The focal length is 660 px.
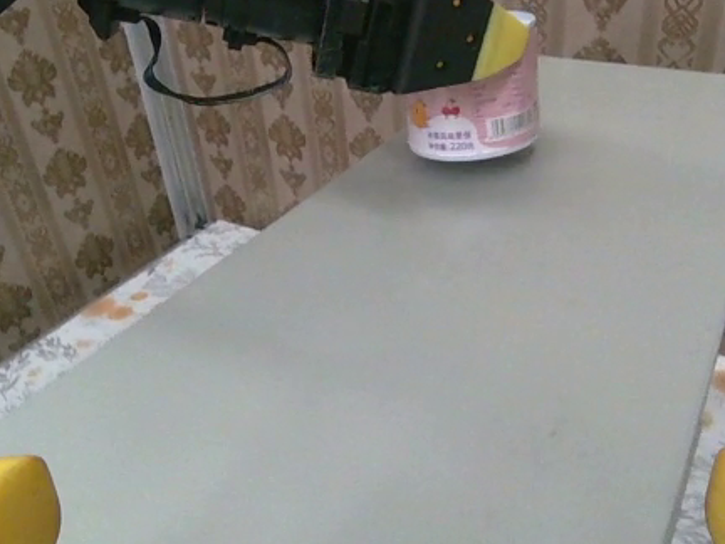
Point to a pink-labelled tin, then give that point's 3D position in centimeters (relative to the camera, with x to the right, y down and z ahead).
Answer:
(475, 118), at (5.8, -7.9, 33.1)

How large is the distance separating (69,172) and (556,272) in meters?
0.818

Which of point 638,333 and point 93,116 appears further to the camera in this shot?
point 93,116

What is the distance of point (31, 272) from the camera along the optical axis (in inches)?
35.73

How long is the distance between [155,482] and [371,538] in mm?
71

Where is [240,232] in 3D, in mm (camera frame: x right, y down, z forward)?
(-192, -63, 1039)

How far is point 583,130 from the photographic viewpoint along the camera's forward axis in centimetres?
39.7

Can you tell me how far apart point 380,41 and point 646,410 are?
0.186 m

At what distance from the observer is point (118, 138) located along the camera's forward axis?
3.176 feet

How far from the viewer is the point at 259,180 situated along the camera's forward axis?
1008mm

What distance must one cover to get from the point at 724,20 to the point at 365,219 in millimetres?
443

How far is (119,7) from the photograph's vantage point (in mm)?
293

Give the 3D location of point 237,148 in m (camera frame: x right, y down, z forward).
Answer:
(-0.191, -0.189, 0.998)

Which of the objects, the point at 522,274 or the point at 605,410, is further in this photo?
the point at 522,274

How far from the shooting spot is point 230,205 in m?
1.079

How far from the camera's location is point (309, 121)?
0.890 m

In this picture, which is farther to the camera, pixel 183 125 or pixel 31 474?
pixel 183 125

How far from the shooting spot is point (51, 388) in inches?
9.71
